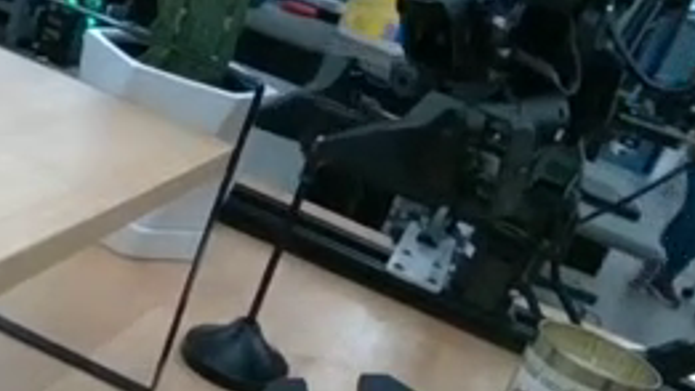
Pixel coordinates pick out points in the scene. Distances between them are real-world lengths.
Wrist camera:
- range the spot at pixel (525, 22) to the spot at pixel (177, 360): 29.0 centimeters
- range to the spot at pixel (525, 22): 53.8 centimeters
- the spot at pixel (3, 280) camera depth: 21.7 centimeters
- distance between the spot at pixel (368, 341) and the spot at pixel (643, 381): 19.4 centimeters
